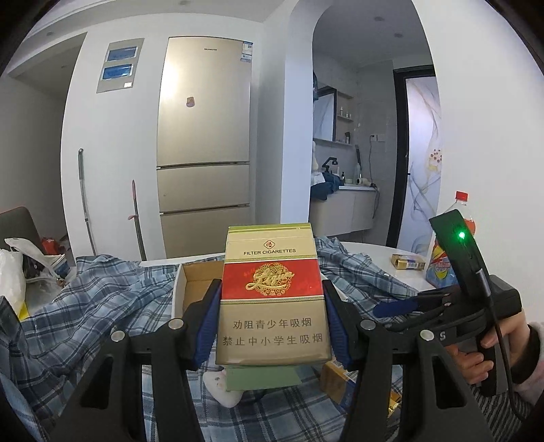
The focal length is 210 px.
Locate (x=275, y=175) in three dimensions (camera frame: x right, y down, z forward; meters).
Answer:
(0.023, -0.387, 1.459)

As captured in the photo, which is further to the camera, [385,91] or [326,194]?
[385,91]

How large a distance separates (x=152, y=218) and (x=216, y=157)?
78.5cm

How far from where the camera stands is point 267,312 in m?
0.097

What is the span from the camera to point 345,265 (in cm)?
39.1

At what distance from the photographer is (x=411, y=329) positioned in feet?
0.400

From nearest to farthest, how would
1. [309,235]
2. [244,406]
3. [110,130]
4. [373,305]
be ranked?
[309,235] → [244,406] → [373,305] → [110,130]

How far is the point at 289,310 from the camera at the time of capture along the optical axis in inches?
3.81

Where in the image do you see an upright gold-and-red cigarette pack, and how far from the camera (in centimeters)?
[272,299], 10.1 centimeters

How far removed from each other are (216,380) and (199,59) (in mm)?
1343

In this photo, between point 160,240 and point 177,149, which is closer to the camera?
point 177,149

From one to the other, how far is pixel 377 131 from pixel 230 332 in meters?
2.384

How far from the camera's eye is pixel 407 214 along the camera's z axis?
5.788ft

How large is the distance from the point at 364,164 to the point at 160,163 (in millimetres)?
2023

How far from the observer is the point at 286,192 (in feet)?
4.643

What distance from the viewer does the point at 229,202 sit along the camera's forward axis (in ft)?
3.859

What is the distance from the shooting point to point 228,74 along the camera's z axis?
942mm

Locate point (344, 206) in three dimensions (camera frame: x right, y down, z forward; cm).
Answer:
(61.0, -19.2, 167.1)
